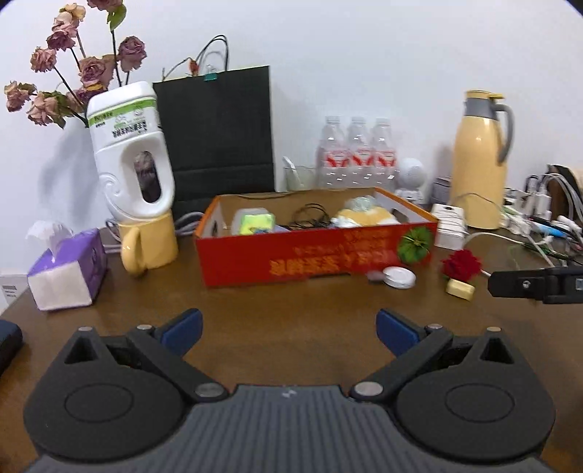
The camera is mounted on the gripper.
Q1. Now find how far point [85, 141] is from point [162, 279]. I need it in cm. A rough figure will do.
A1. That's roughly 52 cm.

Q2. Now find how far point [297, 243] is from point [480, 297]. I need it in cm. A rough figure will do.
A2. That's roughly 25 cm.

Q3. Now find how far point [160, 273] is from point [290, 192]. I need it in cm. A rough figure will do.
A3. That's roughly 29 cm.

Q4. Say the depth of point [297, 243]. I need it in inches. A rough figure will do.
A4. It's roughly 13 in from the lens.

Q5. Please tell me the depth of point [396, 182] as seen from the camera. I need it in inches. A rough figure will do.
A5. Roughly 25 in from the viewpoint.

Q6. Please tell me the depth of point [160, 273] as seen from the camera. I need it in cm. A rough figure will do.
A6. 38 cm or so.

